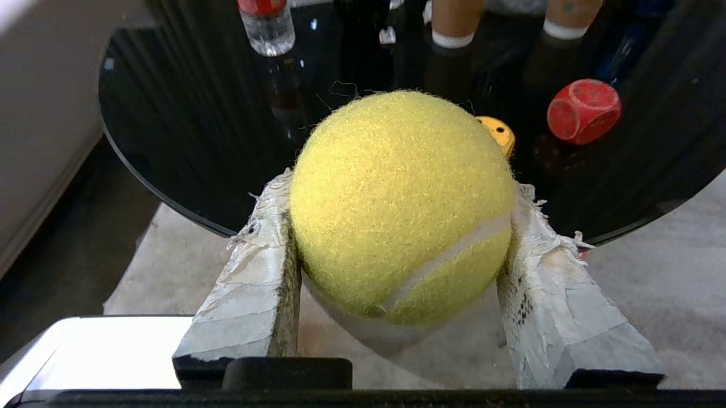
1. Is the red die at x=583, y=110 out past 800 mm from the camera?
no
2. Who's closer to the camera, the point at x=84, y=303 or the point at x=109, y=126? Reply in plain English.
Going with the point at x=109, y=126.
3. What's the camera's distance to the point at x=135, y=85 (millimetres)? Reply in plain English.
498 mm from the camera.
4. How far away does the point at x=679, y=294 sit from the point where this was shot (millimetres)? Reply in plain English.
Maybe 719 mm.
